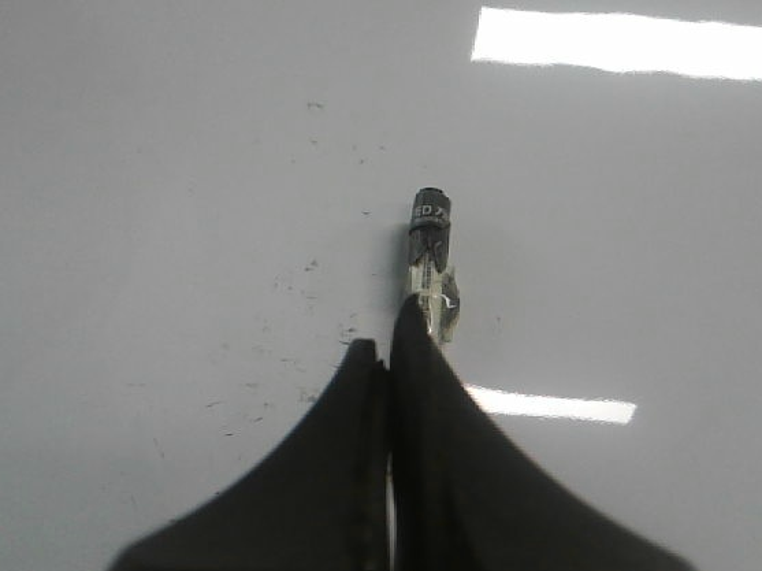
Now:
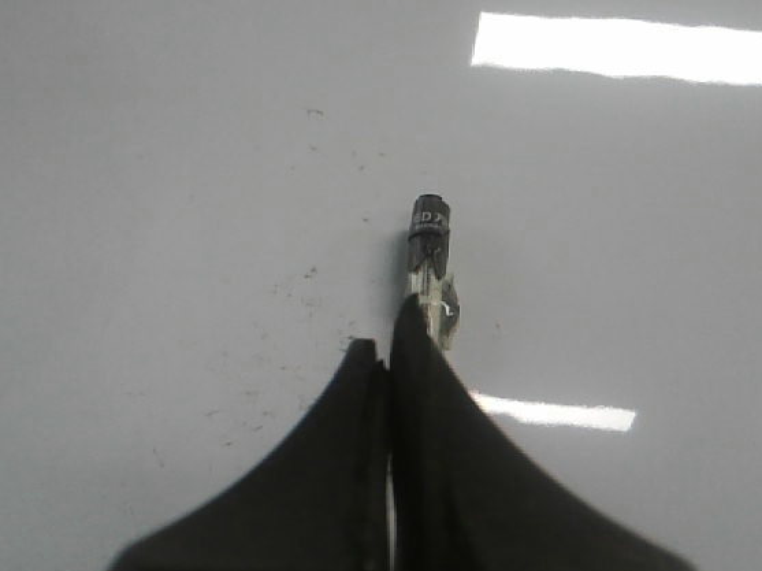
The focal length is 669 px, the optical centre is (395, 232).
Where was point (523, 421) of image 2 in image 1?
[522, 413]
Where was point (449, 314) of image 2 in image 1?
[449, 306]
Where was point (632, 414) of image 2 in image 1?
[632, 406]
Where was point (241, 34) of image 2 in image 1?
[243, 29]
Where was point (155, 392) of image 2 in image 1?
[156, 383]
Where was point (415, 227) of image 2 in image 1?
[415, 221]
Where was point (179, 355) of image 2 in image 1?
[181, 347]
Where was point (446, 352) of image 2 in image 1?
[446, 348]
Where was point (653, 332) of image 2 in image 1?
[653, 326]
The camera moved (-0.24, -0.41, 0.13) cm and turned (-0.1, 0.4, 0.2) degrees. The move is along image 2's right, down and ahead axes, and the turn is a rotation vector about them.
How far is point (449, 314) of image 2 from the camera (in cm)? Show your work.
Match in image 1: (449, 306)
Lens distortion: small
Corrected for the turn = (449, 306) rotated by (0.1, -0.4, -0.2) degrees = (445, 305)
Shift in y = 305 - 314 = -9 px, too small to triangulate
Estimated depth: about 34.0 cm
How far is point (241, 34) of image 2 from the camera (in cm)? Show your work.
Match in image 1: (243, 29)
Lens distortion: small
Corrected for the turn = (243, 29) rotated by (0.1, -0.4, -0.2) degrees = (237, 28)
Shift in y = 28 - 34 = -6 px, too small to triangulate
Estimated depth: about 38.8 cm
